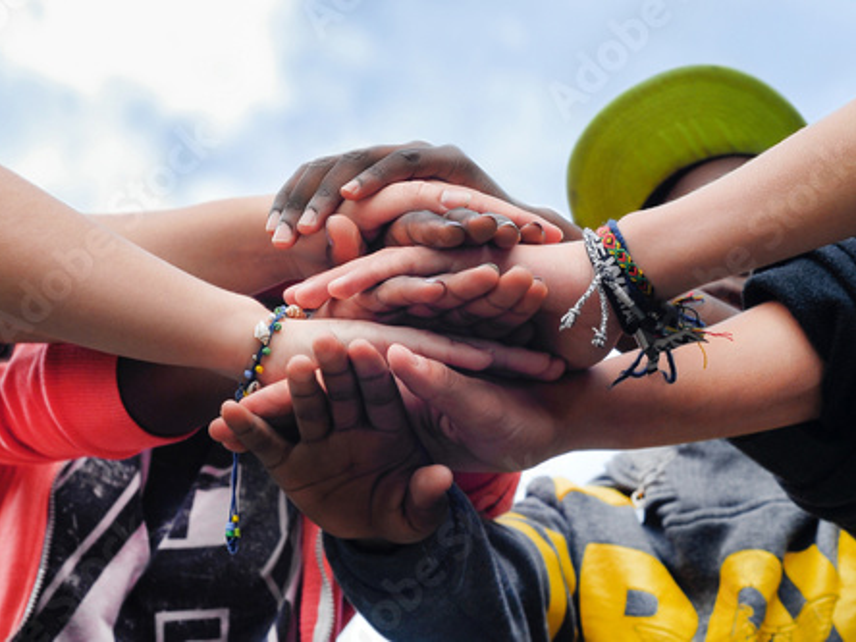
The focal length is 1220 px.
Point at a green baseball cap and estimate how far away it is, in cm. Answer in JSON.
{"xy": [669, 135], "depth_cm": 104.6}
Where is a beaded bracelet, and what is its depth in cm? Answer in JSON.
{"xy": [245, 392], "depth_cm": 62.5}
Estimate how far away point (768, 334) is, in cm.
65.6
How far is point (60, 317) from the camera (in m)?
0.593
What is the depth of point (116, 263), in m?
0.602
